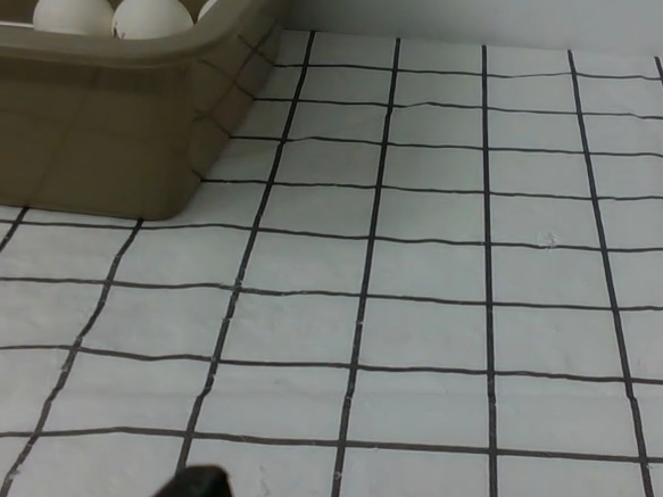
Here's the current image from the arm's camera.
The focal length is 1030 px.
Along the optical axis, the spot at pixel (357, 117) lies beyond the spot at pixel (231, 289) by 11.4 cm.
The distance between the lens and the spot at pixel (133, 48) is 36.3 cm.
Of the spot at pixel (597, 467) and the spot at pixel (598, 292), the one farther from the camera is the spot at pixel (598, 292).
